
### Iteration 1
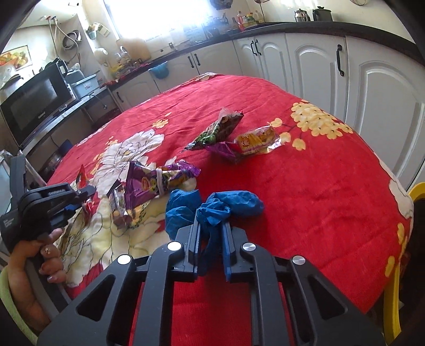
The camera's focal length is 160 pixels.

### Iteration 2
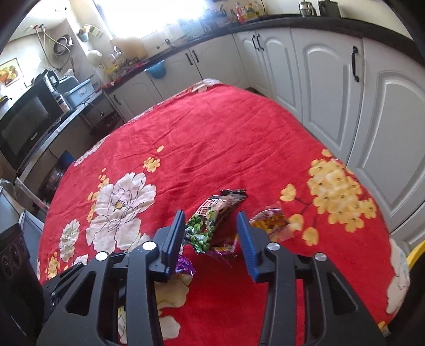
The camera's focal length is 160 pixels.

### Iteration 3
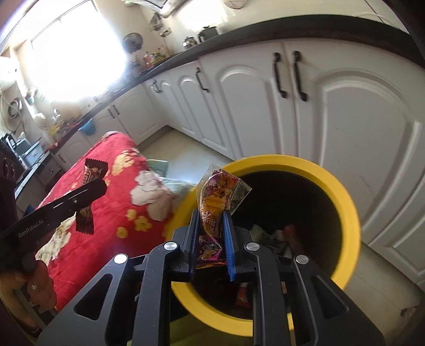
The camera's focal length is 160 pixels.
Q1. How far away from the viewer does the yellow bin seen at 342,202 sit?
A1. 162 mm

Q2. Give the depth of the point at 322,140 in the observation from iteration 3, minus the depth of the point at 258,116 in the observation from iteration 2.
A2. 111 mm

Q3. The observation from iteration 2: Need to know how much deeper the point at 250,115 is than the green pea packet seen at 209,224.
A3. 122 mm

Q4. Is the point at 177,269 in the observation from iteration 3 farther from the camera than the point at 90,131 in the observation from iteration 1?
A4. no

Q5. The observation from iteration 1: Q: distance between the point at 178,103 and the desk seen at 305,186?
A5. 350 mm

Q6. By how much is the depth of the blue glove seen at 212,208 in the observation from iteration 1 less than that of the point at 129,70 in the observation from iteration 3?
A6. 1492 mm

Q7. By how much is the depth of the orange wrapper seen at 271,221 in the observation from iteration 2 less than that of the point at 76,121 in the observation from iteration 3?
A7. 1341 mm

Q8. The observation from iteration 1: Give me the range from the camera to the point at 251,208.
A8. 112 mm

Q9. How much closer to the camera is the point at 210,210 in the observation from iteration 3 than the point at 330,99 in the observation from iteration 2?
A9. 383 mm

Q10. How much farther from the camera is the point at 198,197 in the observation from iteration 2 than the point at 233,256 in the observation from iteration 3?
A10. 123 mm

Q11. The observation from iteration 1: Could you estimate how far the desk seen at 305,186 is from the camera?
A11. 125 mm

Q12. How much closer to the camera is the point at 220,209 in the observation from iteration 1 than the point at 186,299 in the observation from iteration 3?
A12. 40 mm

